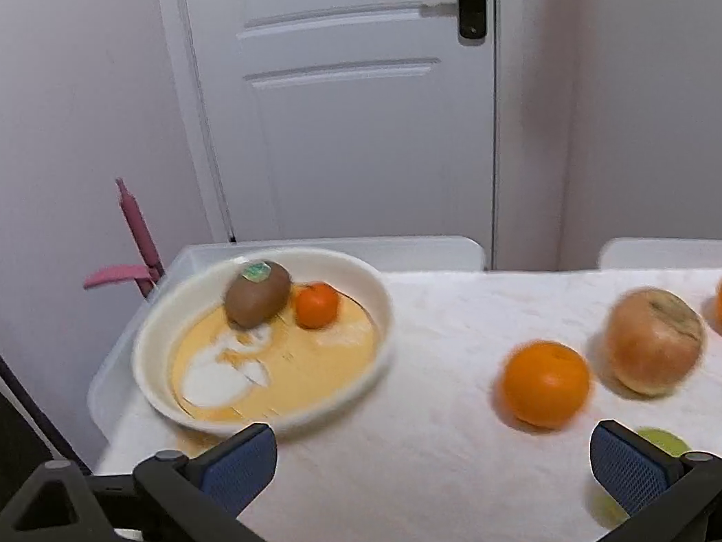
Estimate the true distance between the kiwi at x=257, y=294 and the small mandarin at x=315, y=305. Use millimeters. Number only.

49

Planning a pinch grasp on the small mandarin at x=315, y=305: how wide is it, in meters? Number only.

0.038

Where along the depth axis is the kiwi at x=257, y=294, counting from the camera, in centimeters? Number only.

38.6

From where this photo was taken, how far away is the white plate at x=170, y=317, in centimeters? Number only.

37.9

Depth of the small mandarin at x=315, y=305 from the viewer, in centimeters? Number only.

38.4

